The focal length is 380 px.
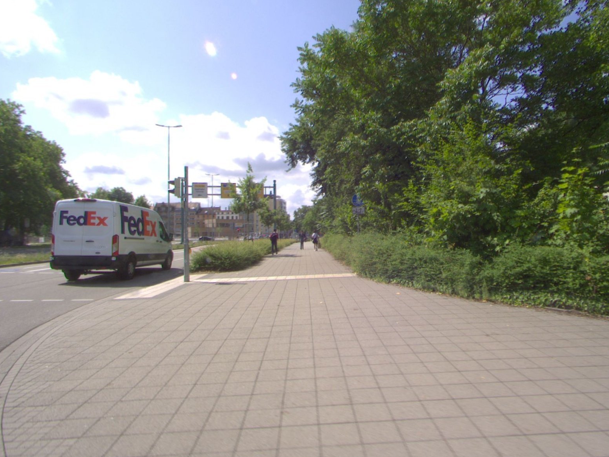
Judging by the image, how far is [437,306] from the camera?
22.5ft

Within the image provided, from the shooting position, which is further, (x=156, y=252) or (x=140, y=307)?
(x=156, y=252)

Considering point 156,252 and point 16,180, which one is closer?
point 156,252

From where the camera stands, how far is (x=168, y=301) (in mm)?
8579

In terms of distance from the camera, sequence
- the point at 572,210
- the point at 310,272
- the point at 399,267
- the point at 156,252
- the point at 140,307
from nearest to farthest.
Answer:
the point at 572,210
the point at 140,307
the point at 399,267
the point at 310,272
the point at 156,252

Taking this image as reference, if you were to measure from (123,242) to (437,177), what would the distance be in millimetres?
9784

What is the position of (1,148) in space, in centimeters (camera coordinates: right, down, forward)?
(-2911, -741, 3886)

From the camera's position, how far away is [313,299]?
315 inches

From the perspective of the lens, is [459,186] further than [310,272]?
No

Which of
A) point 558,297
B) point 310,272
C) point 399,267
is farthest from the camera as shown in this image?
point 310,272

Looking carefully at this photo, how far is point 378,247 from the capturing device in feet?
36.0

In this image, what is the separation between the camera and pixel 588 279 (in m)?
6.07

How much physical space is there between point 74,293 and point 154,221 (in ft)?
17.4

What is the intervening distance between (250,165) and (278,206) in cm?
2807

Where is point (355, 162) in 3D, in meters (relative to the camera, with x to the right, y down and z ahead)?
(2.83, -3.51, 21.26)

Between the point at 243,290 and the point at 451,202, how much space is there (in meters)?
5.53

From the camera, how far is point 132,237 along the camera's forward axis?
1323 cm

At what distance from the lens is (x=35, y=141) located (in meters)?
41.8

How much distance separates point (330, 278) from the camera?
11562mm

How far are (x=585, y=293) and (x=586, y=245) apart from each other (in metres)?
1.04

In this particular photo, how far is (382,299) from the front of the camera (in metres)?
7.75

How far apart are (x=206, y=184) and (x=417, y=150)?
37.6 meters

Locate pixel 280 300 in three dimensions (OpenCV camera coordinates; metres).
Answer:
(-0.50, 1.46, 8.04)
